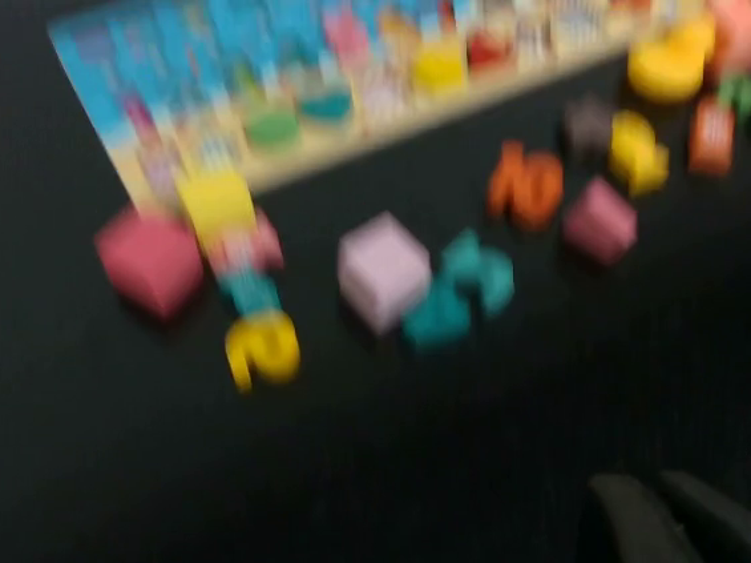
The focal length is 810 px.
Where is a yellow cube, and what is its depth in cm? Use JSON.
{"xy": [217, 198], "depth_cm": 46.5}
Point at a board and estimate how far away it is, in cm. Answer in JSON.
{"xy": [270, 89], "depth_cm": 55.8}
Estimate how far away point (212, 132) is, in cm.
53.7
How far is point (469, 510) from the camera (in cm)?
39.6
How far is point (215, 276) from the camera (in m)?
0.467
